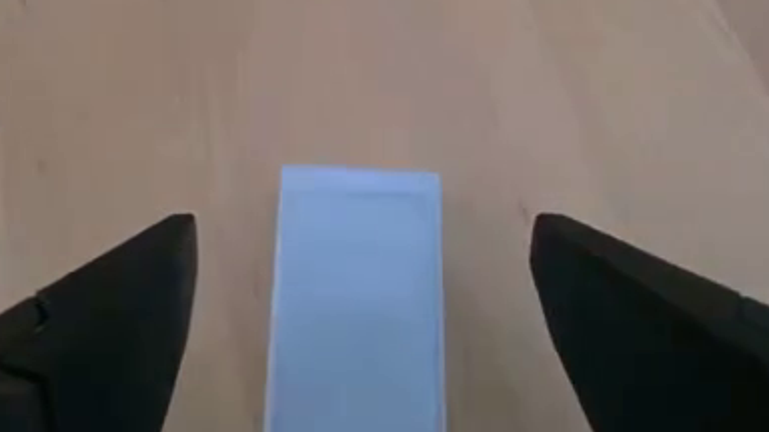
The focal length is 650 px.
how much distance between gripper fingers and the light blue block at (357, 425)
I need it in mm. 39mm
